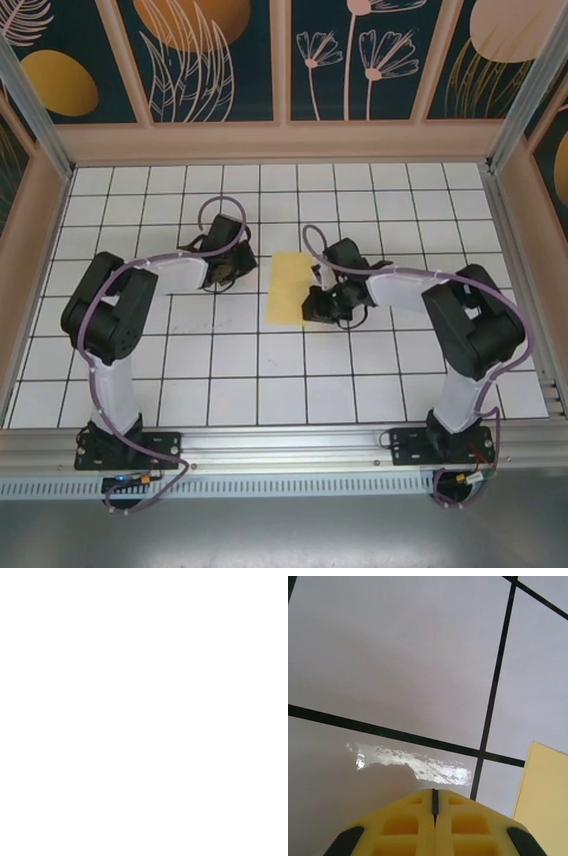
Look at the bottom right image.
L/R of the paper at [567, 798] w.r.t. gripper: Right.
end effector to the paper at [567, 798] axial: 0.041 m.
